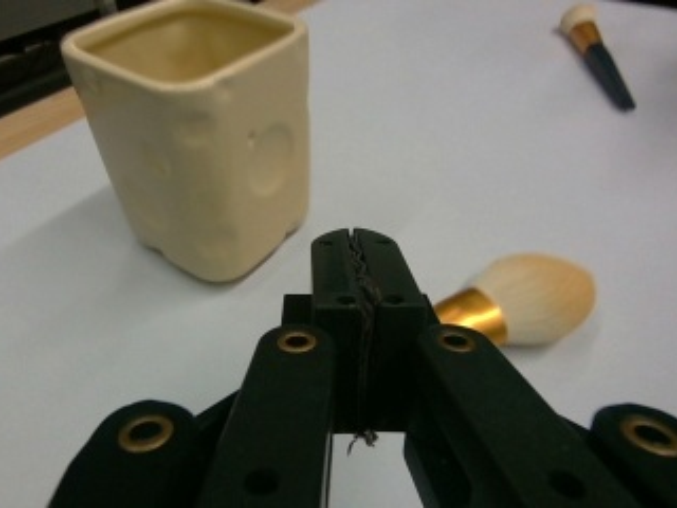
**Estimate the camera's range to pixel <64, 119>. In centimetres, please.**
37.1 centimetres

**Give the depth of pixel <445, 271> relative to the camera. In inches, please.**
9.7 inches

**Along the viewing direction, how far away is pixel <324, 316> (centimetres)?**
7.5 centimetres

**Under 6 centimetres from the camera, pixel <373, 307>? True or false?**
False

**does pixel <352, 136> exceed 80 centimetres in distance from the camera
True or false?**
False

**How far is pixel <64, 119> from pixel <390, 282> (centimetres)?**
39.5 centimetres

